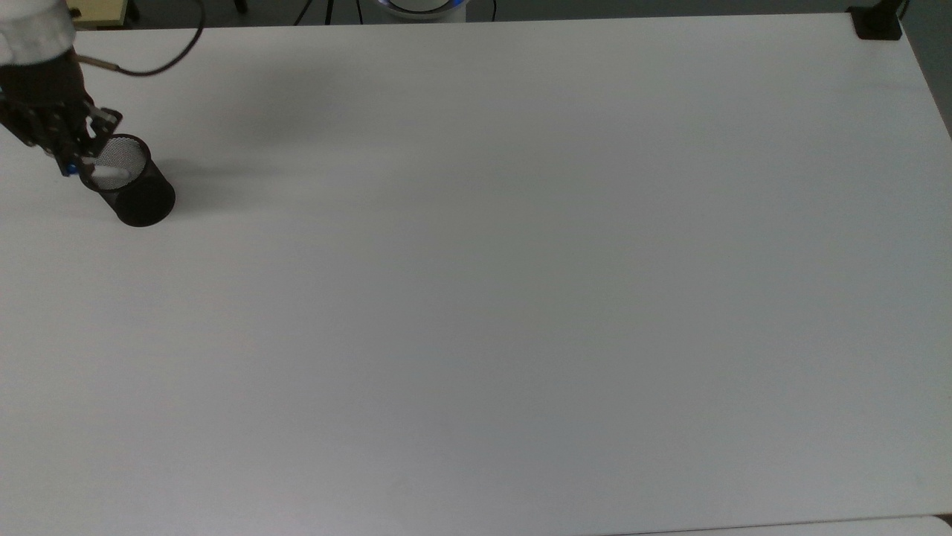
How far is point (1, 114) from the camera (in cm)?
69.5
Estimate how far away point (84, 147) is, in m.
0.732
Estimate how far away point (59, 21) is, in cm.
60.6
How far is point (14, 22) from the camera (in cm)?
57.6
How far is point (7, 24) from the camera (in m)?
0.575
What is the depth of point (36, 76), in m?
0.627
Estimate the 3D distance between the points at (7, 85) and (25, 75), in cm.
2.9
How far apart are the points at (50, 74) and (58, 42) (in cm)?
3.6
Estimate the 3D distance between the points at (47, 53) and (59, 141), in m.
0.152
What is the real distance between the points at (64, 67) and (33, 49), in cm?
4.1
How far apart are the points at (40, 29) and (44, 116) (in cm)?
13.0
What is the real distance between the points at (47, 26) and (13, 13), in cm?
2.9
